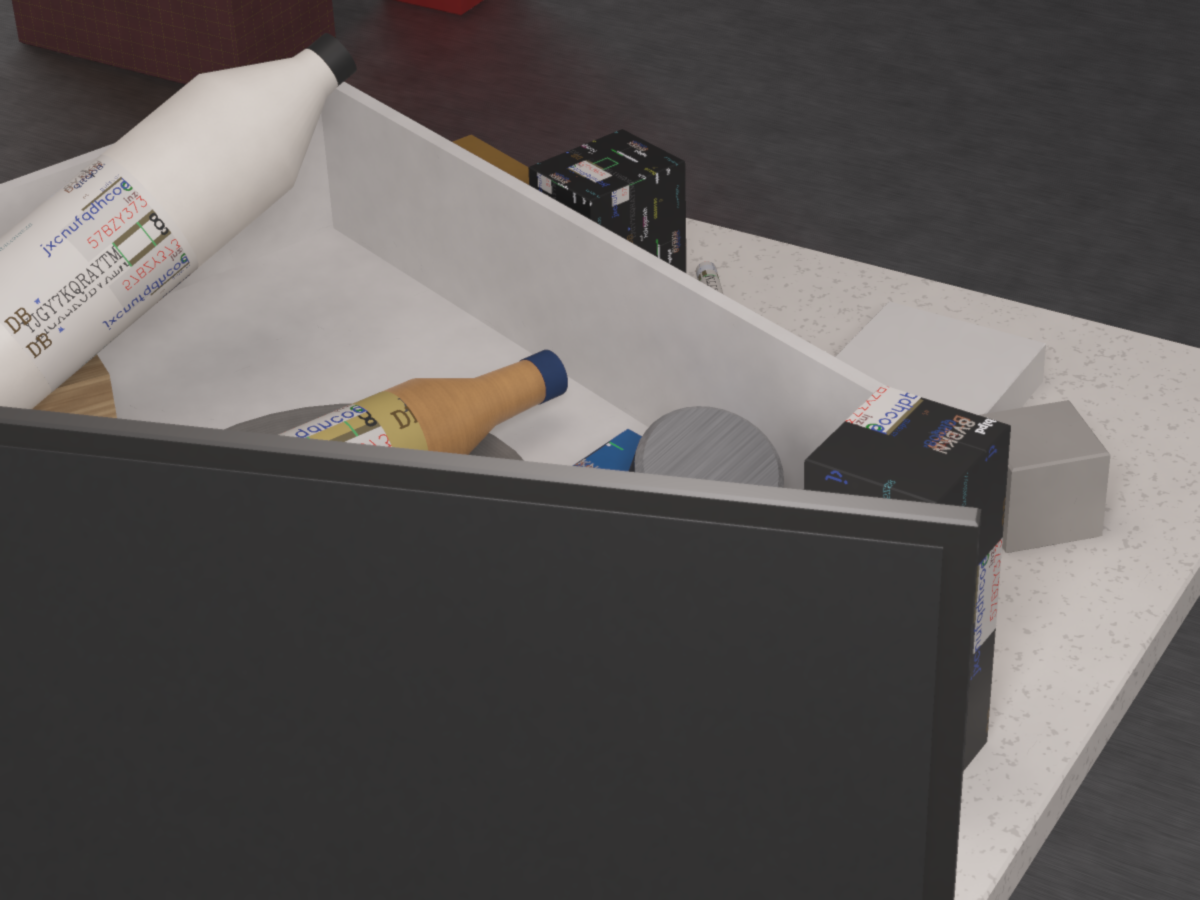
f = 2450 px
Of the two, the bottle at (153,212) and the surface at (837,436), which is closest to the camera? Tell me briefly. Looks like the surface at (837,436).
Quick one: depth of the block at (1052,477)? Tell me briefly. I'd estimate 1.38 meters.
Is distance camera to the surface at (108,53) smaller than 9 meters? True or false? true
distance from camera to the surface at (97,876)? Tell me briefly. Roughly 0.81 meters from the viewpoint.
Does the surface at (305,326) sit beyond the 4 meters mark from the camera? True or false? false
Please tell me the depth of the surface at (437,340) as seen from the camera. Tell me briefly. Approximately 1.61 meters.
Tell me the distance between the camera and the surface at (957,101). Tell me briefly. 3.42 meters or so.
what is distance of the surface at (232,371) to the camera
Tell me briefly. About 1.59 meters.
